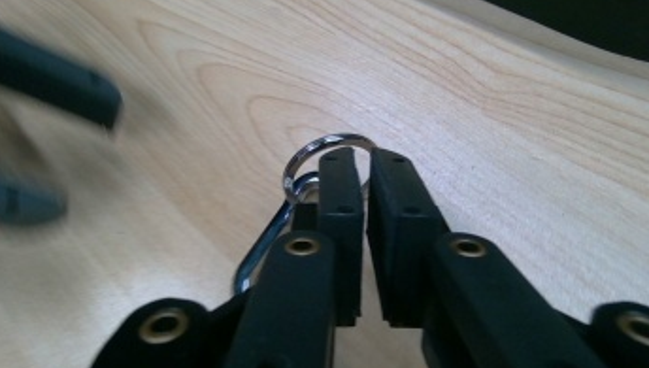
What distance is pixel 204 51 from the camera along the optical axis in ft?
0.554

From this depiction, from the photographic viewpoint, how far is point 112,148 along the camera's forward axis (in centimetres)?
15.3

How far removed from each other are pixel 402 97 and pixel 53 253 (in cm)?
13.0

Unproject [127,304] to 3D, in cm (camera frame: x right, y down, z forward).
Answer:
(-6.0, 3.7, 12.5)

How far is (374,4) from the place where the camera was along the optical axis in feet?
0.550

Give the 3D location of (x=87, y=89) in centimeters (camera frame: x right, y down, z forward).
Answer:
(-7.6, -3.0, 13.0)

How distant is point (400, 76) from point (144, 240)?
0.106m

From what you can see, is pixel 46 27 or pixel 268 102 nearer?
pixel 268 102

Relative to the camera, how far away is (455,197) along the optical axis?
12.6cm

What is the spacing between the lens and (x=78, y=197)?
14.5 centimetres

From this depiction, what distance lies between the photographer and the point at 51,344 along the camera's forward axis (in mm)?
123

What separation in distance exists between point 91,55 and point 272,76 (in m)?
0.086

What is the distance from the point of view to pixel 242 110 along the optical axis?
15.2 cm

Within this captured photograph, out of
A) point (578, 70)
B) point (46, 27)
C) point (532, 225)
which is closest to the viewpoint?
point (532, 225)

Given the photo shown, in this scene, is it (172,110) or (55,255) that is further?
(172,110)

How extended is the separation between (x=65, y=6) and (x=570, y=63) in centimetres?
22.5

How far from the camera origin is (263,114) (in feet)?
0.493
